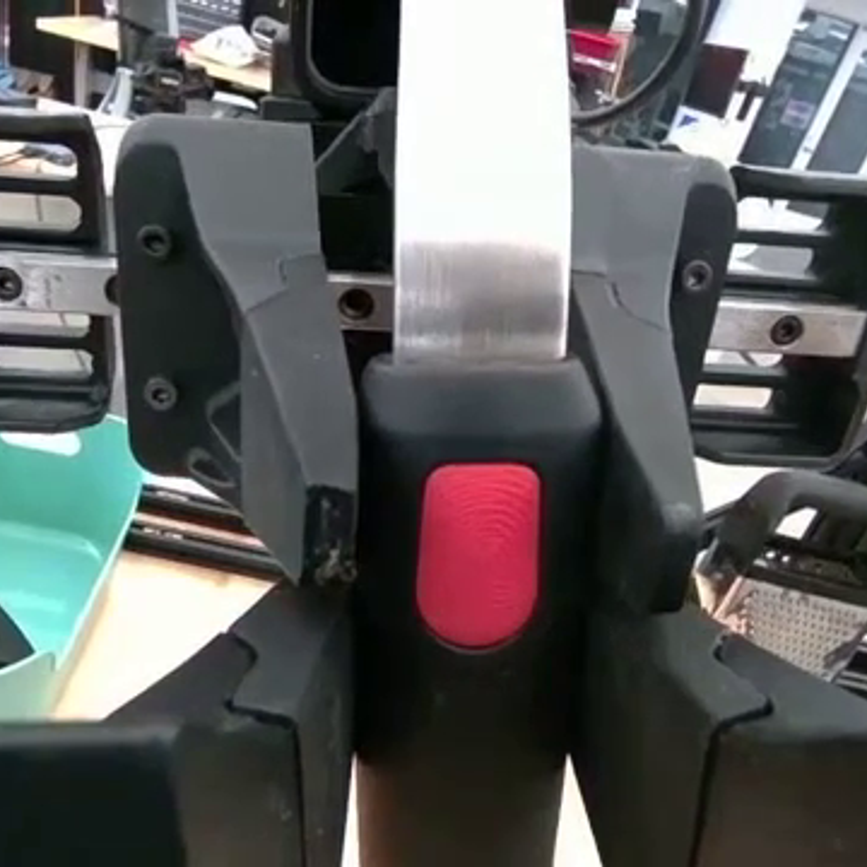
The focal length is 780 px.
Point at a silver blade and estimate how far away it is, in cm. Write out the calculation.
Pixel: (482, 128)
Edge pixels: (395, 180), (569, 182)
Size in the image = sqrt((569 - 395)^2 + (182 - 180)^2) = 174 px
True size ≈ 1.7 cm
Depth = focal length * true size / size in the image = 780 * 1.7 / 174 = 7.6 cm
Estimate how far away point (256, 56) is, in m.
3.433
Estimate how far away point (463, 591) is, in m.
0.077
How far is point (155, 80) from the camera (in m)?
2.230
